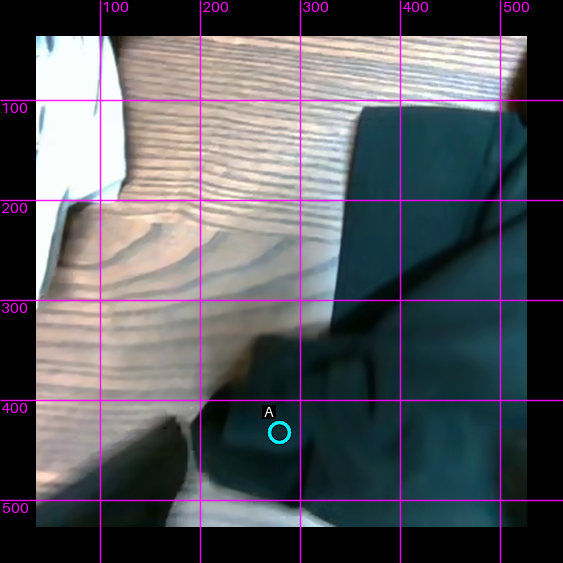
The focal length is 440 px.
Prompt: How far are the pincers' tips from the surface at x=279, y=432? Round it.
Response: roughly 5 inches

